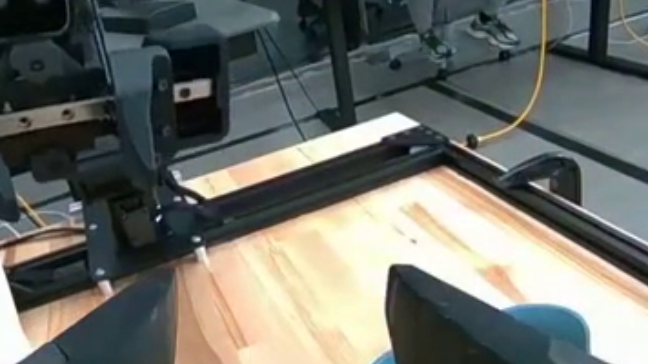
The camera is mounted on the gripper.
From where this photo was taken, how far away is the surface at (x=312, y=106), in m?
3.23 metres
From where this photo was taken, how far away is the surface at (x=363, y=295), in m?
0.54 metres
From where this photo was taken, how far away is the surface at (x=268, y=93), in m?
3.55 metres
From where this photo was taken, how far away is the surface at (x=483, y=60), in m?
3.54 metres
